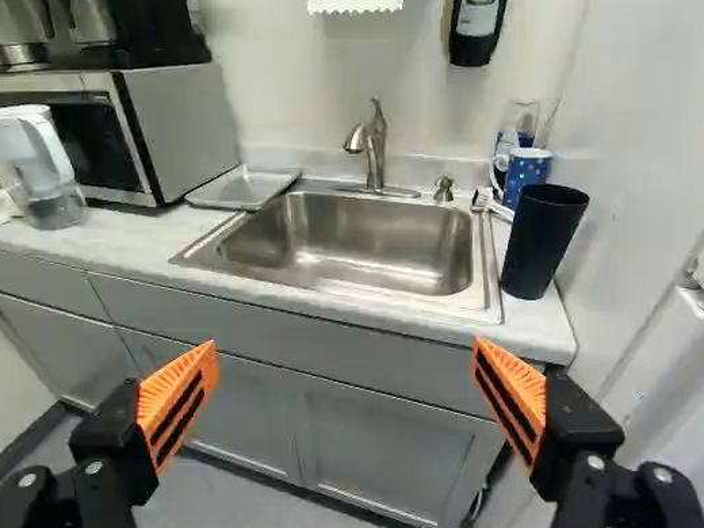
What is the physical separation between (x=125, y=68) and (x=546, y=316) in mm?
961

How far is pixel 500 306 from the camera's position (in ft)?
1.717

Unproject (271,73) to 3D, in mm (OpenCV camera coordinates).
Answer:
(-235, -552, 943)

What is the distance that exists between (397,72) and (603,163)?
57.9 cm

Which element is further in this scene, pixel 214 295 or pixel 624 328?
pixel 214 295

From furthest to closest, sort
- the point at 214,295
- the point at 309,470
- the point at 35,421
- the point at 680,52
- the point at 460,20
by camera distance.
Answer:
the point at 35,421 > the point at 309,470 > the point at 460,20 > the point at 214,295 > the point at 680,52

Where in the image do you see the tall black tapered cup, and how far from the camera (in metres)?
[544,240], 0.471 metres

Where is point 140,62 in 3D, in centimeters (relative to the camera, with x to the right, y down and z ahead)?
(-47.8, -45.2, 71.6)

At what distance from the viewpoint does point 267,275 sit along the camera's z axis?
608 millimetres

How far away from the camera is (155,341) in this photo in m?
0.758

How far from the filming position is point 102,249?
681 millimetres

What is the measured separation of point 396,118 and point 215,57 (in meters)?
0.567

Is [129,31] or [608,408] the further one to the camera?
[129,31]

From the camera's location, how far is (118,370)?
0.898 m

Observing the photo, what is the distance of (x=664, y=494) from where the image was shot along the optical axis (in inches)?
3.61

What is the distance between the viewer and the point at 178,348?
0.742 meters

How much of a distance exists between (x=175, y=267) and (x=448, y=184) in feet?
2.257

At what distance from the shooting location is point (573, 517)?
0.087m
